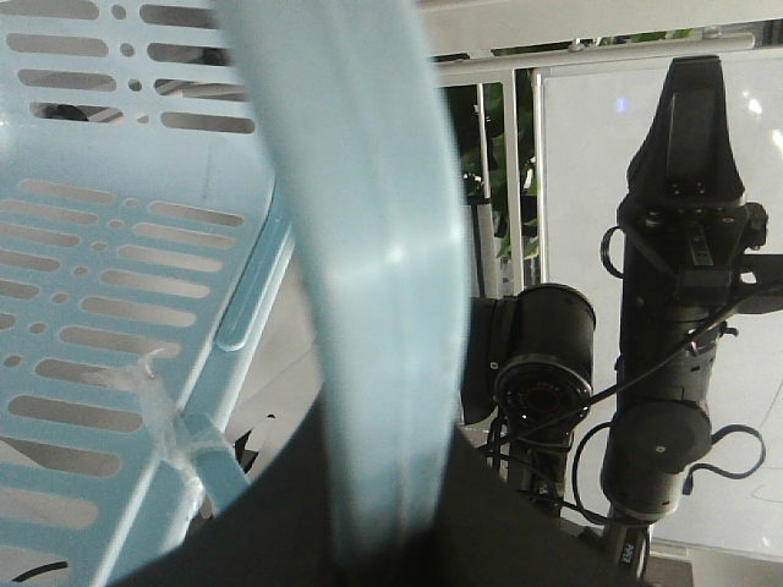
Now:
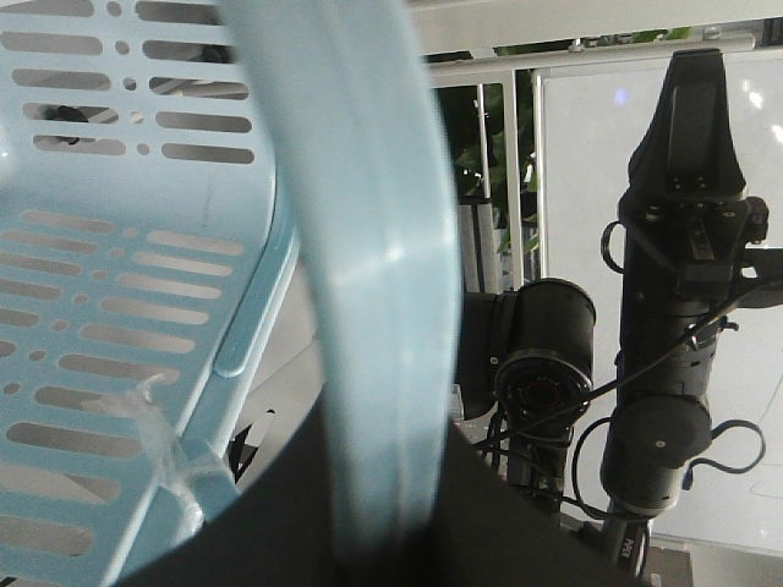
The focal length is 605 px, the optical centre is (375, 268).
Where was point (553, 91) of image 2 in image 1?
[553, 90]
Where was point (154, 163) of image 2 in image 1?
[154, 146]
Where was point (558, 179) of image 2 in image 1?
[558, 180]
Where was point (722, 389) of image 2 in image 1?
[722, 394]
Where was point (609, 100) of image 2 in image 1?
[609, 101]
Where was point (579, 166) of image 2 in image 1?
[578, 167]
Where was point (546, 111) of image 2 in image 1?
[545, 112]
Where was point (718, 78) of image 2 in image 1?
moved
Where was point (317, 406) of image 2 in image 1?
on the gripper
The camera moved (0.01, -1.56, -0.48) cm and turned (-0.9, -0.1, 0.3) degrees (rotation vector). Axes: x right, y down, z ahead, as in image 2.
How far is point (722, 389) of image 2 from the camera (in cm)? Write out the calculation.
Same point in image 1: (722, 394)
Lens distortion: small
Without the rotation = (722, 394) rotated by (0.9, 0.1, -0.3) degrees = (723, 382)
Parallax in y = 382 − 389 = -7 px, too small to triangulate
Depth by eye ≈ 111.5 cm
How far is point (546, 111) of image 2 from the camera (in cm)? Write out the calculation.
Same point in image 1: (545, 112)
Lens distortion: small
Without the rotation = (545, 112) rotated by (0.9, 0.1, -0.3) degrees = (546, 101)
Parallax in y = 101 − 111 = -10 px
Pixels from centre = 101 − 268 = -167 px
Depth = (focal length × move down − pixels from centre × move ahead) / parallax = (605 × (-1.56) − (-167) × (-0.48)) / (-10) = (-943.8 − 80.16) / (-10) = -1023.96 / (-10) = 102.4 cm
